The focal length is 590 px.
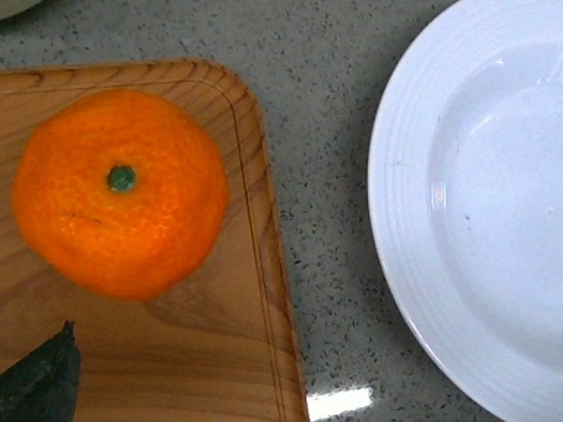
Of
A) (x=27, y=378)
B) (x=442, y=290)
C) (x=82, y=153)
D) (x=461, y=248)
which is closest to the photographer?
(x=27, y=378)

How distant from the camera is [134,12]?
0.28m

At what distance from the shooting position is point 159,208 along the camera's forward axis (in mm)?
181

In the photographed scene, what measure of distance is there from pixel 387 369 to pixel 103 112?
0.17 m

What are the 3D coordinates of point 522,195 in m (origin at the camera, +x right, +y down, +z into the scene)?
(0.118, -0.007, 0.292)

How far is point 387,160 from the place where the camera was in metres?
0.26

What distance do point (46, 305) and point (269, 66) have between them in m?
0.15

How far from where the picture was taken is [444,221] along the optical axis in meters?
0.27

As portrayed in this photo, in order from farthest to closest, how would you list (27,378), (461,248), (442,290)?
1. (461,248)
2. (442,290)
3. (27,378)

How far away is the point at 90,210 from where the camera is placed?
177 mm

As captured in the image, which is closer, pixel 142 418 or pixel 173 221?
pixel 173 221

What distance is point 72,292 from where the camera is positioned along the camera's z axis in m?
0.23

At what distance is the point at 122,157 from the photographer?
0.594ft

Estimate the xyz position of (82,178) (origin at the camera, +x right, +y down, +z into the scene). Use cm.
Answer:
(-6.1, -1.0, 17.7)

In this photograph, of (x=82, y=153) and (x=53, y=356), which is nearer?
(x=53, y=356)

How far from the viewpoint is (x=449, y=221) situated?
0.905 feet

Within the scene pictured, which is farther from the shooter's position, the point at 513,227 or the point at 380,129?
the point at 513,227

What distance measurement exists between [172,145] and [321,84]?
12.2cm

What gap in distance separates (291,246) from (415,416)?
3.76 inches

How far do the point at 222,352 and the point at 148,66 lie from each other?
131 millimetres

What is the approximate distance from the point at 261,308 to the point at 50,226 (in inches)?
4.05

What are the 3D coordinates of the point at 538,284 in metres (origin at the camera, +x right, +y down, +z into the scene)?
(0.123, 0.036, 0.282)

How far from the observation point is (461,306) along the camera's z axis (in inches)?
9.92
